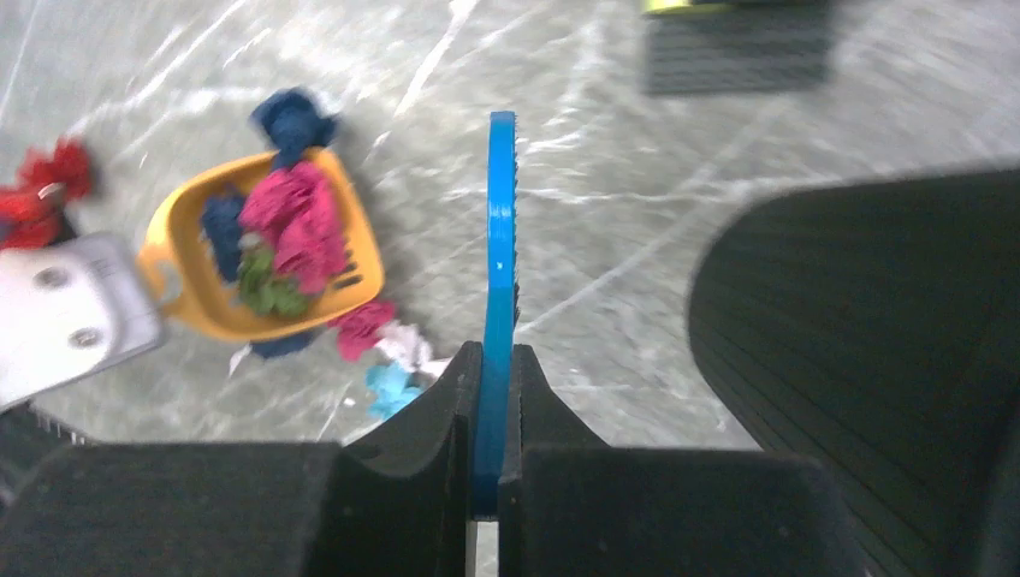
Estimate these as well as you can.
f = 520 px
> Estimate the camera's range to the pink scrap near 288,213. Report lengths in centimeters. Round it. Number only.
30
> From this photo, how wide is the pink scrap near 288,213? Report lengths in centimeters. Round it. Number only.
4
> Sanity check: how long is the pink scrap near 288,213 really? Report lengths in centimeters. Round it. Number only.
7
